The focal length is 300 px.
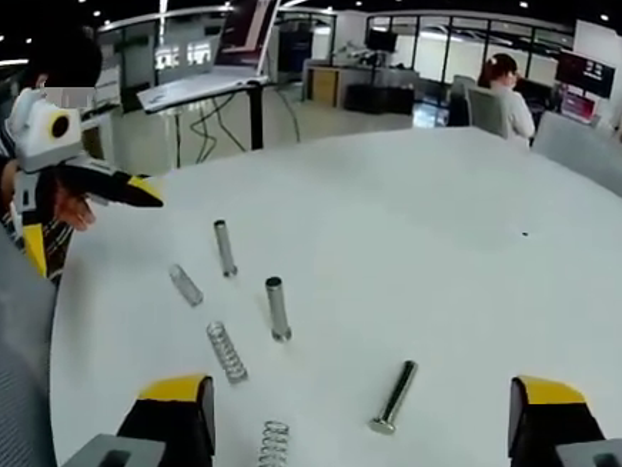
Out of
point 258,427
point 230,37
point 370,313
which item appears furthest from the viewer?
point 230,37

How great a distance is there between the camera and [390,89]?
413.5 cm

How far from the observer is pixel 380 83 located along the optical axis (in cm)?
431.0

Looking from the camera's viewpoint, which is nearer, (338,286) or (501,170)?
(338,286)

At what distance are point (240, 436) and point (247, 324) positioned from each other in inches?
3.92

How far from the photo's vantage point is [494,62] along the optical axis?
120.8 centimetres

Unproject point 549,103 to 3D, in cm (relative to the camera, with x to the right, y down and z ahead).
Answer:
(281.6, -167.0, 257.6)

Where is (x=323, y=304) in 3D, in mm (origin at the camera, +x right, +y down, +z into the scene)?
(10, 64, 265)

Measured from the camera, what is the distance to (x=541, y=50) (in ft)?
9.374

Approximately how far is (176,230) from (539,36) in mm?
5159

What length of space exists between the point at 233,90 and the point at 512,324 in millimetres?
607

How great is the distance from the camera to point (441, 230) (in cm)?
36.8

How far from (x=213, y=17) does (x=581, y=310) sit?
561.1 centimetres

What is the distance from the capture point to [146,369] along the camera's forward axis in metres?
0.203

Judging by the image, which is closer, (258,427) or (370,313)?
(258,427)

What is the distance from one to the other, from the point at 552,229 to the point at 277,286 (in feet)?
1.481

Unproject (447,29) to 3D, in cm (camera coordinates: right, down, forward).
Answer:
(218.3, -359.2, 396.2)

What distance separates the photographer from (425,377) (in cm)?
19.5

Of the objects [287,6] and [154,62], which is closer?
[154,62]

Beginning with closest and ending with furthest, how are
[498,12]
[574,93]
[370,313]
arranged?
[370,313] < [574,93] < [498,12]

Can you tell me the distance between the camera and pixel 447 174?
538 millimetres

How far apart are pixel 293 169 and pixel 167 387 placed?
0.498 metres

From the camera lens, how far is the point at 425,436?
156mm
